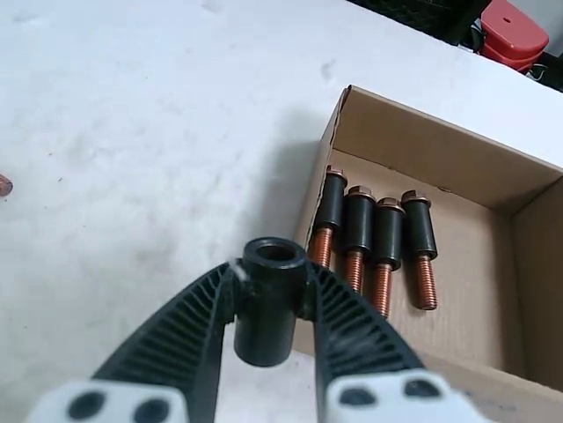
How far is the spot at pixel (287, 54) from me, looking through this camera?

I'd estimate 0.322 meters.

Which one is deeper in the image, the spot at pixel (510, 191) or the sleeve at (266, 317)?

Farther: the spot at pixel (510, 191)

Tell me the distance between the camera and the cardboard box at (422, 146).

0.256 meters.

